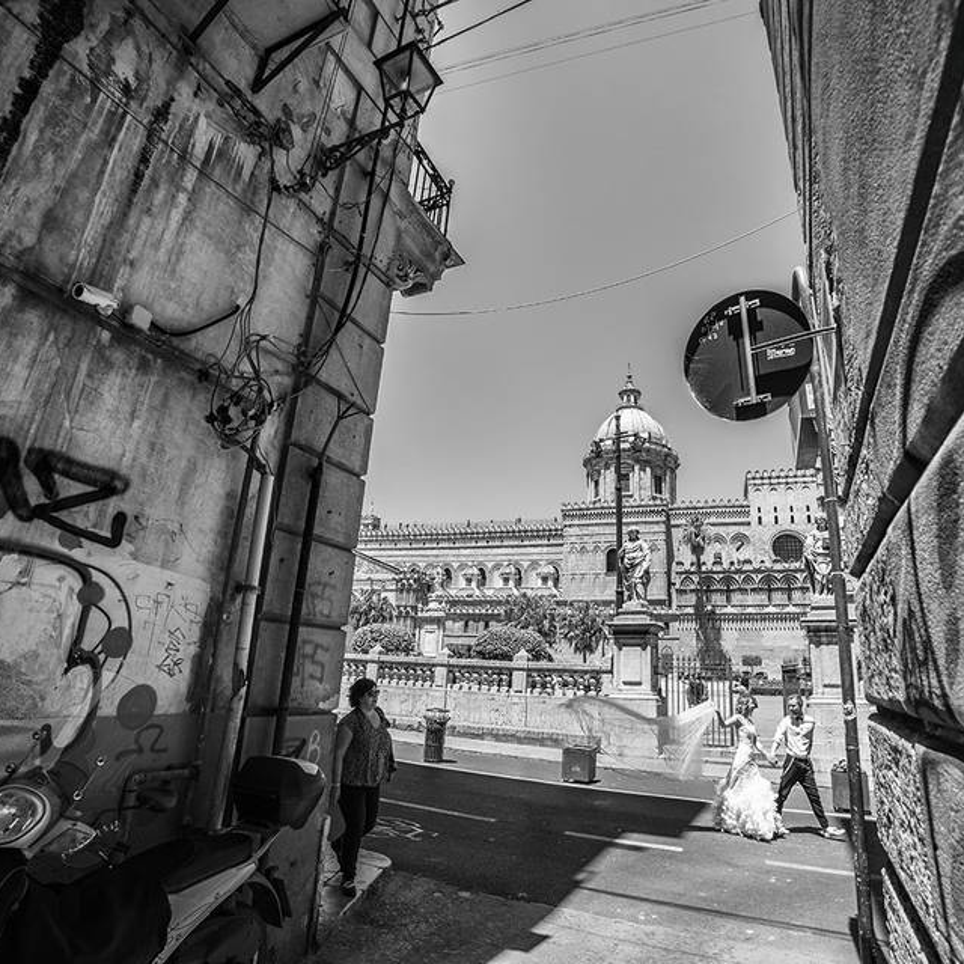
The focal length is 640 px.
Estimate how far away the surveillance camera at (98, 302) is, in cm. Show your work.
Endpoints: (71, 288), (118, 309)
Real span ≈ 30.5 cm
Span in pixels = √((118 - 71)² + (309 - 288)²) = 51 px
Depth = focal length × real span / span in pixels = 640 × 30.5 / 51 = 382.7 cm
